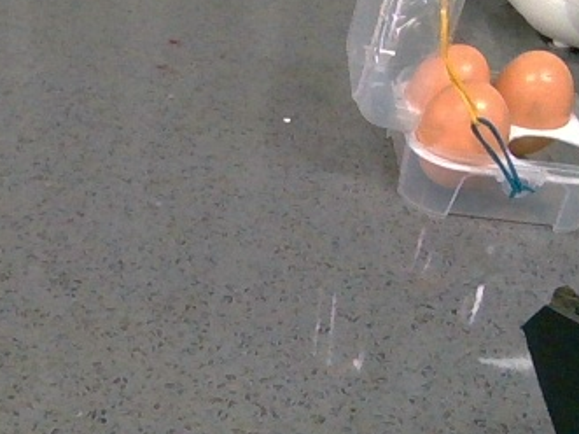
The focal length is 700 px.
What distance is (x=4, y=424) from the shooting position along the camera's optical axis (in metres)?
0.228

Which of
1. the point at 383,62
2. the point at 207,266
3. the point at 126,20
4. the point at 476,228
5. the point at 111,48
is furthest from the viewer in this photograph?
the point at 126,20

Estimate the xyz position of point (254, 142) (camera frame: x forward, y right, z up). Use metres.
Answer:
(0.397, -0.021, 0.042)

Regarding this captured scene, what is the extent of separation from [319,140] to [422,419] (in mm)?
189

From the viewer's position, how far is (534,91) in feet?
1.236

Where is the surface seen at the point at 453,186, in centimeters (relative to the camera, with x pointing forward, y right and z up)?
(35.0, 7.7, 1.5)

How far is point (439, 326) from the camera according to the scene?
29.9cm

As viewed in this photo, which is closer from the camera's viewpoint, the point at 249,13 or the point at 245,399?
the point at 245,399

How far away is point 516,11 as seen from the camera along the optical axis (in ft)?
2.104

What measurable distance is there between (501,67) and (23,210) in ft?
1.200

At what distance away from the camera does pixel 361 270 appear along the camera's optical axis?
0.320 metres

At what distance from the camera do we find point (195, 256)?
0.311 meters

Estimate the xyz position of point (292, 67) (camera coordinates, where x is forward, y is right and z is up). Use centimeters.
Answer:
(48.9, 0.2, 10.5)

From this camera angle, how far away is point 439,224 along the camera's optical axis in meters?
0.357

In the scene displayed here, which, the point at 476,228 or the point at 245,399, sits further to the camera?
the point at 476,228

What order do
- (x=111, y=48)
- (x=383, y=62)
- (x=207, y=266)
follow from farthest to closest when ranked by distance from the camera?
1. (x=111, y=48)
2. (x=383, y=62)
3. (x=207, y=266)

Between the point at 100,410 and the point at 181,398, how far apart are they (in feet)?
0.094

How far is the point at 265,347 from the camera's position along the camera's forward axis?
0.901ft

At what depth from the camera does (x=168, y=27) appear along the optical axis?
52.3 centimetres

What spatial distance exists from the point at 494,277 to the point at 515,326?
2.9 cm

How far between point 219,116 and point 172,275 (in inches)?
5.75

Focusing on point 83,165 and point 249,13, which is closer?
point 83,165

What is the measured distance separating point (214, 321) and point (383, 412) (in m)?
0.072
